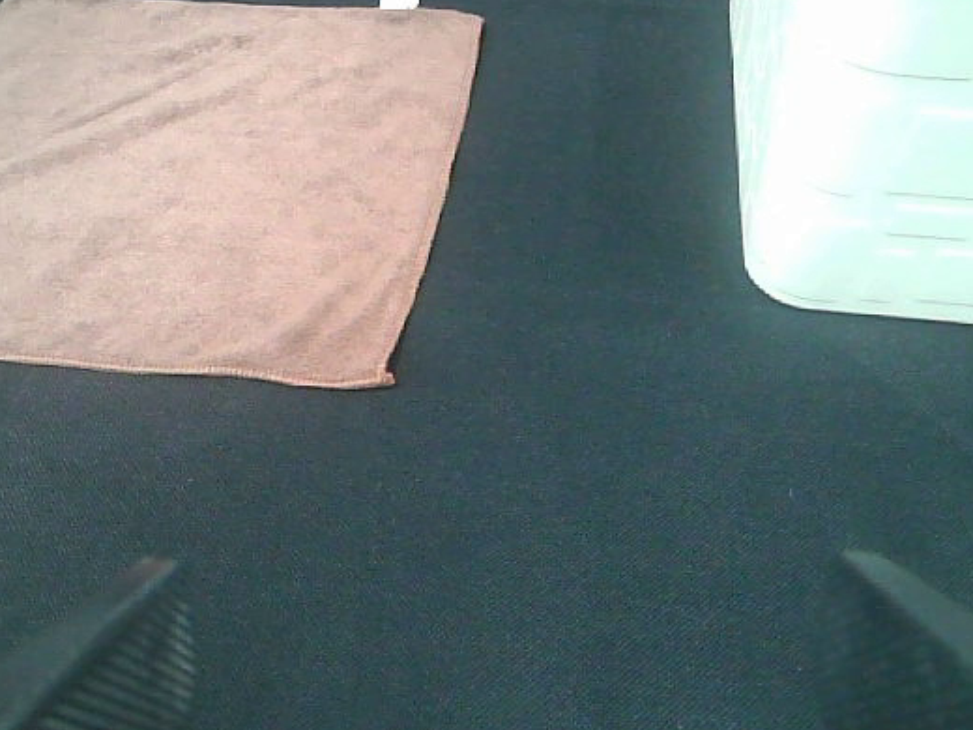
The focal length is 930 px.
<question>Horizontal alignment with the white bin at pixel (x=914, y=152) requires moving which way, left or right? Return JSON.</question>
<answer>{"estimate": "right"}</answer>
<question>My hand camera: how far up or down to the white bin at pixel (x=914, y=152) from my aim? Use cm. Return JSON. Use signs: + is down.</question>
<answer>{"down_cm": -2.3}</answer>
